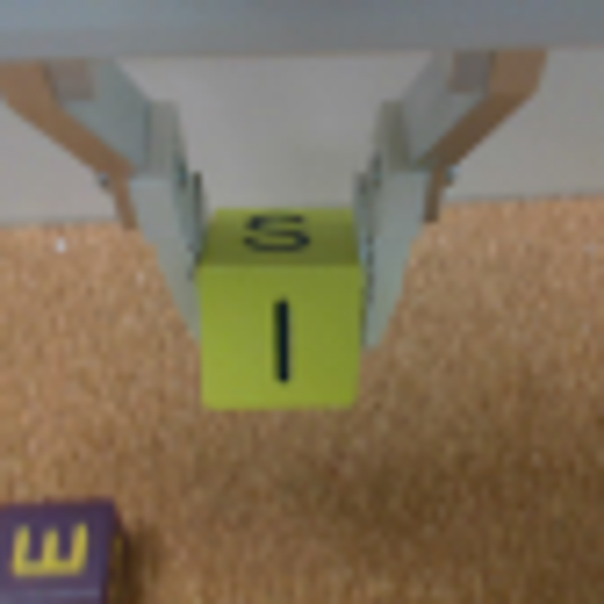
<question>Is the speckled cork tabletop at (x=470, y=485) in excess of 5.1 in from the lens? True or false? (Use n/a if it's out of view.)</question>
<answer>true</answer>
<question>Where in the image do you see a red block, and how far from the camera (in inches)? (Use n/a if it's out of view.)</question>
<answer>n/a</answer>
